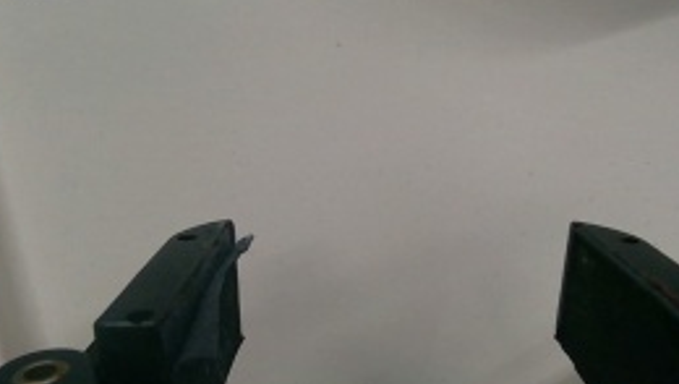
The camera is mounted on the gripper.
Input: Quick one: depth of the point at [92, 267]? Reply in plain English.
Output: In camera coordinates, the point at [92, 267] has a depth of 146 mm.
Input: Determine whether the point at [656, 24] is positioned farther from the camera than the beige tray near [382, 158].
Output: Yes
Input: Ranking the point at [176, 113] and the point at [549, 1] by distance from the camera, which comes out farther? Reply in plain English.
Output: Of the point at [176, 113] and the point at [549, 1], the more distant from the viewpoint is the point at [549, 1].
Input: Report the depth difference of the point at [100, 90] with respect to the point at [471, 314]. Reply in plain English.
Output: Along the optical axis, the point at [100, 90] is offset behind the point at [471, 314] by 40 mm.
